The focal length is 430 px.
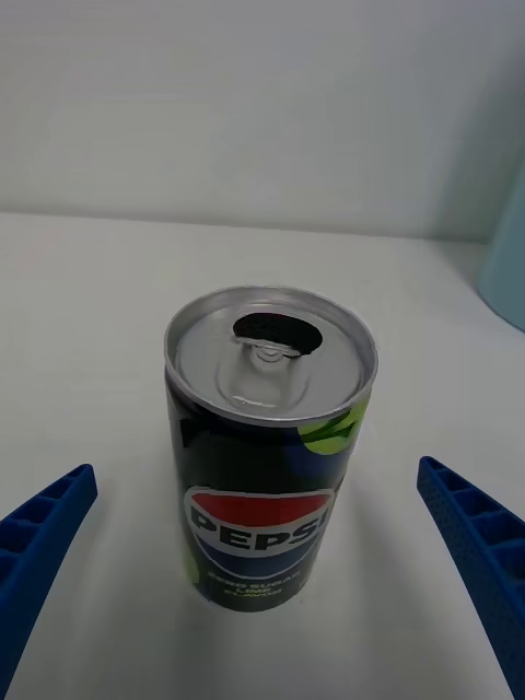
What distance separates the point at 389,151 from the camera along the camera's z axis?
1.200 ft

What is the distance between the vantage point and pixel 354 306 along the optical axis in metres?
0.318

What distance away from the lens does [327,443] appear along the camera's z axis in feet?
0.315

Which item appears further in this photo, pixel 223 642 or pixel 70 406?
pixel 70 406

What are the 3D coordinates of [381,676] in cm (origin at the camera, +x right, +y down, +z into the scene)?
(3.9, 10.5, 13.7)

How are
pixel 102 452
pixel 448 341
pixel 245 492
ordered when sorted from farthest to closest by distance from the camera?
pixel 448 341 > pixel 102 452 > pixel 245 492

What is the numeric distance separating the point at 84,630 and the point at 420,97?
1.319 ft

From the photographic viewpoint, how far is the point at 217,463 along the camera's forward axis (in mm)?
100

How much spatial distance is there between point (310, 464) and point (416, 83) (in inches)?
13.88

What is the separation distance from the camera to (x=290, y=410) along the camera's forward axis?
0.299ft

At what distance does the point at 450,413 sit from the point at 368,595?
4.61 inches

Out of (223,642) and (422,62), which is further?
(422,62)

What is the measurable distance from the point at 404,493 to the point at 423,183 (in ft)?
0.971

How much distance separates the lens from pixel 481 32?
1.027 feet

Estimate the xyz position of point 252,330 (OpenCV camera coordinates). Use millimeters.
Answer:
(-2, -6, 116)

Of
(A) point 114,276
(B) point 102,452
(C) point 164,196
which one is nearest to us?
(B) point 102,452

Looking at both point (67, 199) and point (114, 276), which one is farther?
point (67, 199)

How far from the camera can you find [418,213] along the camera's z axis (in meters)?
0.399

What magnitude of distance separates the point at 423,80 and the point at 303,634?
37.9cm

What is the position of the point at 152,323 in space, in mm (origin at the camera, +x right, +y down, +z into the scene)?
(-73, -19, 288)

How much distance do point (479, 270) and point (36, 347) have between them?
353 mm

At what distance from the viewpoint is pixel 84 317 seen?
290mm

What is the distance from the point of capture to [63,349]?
0.862 feet
